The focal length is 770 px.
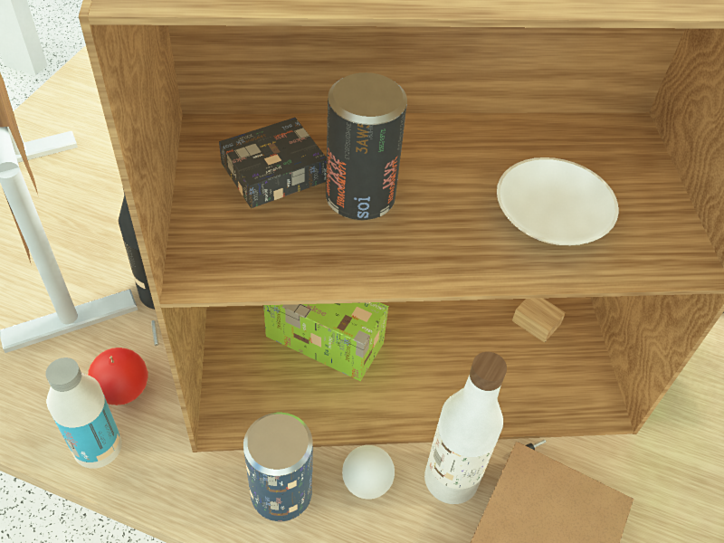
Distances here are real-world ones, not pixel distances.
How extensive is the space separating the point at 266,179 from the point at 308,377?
0.30 meters

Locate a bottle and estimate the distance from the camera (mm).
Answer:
(81, 414), 748 mm

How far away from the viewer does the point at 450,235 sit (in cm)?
70.3

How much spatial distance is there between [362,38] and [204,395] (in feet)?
1.44

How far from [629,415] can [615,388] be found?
3.8 cm

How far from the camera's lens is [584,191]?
73.6 cm

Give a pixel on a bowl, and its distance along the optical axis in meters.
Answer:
(557, 201), 0.733 meters

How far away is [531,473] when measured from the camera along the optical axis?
0.79 metres

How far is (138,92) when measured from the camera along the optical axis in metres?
0.57

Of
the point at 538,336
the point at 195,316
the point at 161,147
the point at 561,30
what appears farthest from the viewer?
the point at 538,336

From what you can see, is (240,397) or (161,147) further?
(240,397)

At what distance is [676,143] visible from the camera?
2.544ft

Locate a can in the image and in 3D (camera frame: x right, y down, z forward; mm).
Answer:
[364, 145], at (2, -104, 633)

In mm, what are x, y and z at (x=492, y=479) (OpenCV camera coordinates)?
(145, 230, 848)

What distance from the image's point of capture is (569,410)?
0.90 meters

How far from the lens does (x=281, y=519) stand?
794mm

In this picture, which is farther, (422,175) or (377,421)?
(377,421)

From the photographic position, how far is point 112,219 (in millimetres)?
1060

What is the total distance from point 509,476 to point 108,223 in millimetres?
631

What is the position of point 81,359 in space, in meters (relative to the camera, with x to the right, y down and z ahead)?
(-0.335, 0.106, 0.916)
